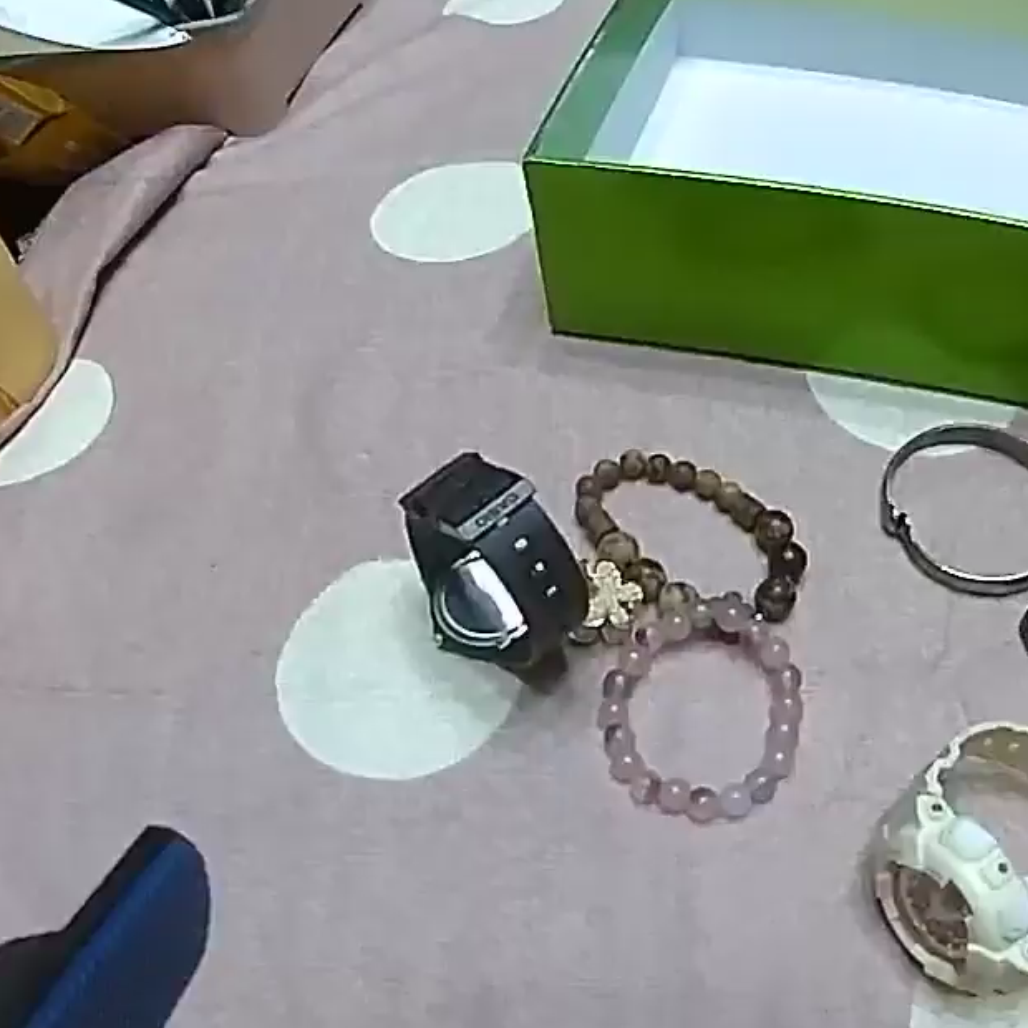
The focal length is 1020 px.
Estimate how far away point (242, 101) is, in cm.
43.4
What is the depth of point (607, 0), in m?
0.50
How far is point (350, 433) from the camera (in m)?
0.33
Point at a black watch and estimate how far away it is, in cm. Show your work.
Position in the image: (498, 564)
Edges: (431, 474), (543, 660)
Size in the image = √((543 − 431)² + (660 − 474)²) = 217 px
Real size ≈ 5.2 cm
Depth = focal length × real size / size in the image = 1020 × 5.2 / 217 = 24.4 cm
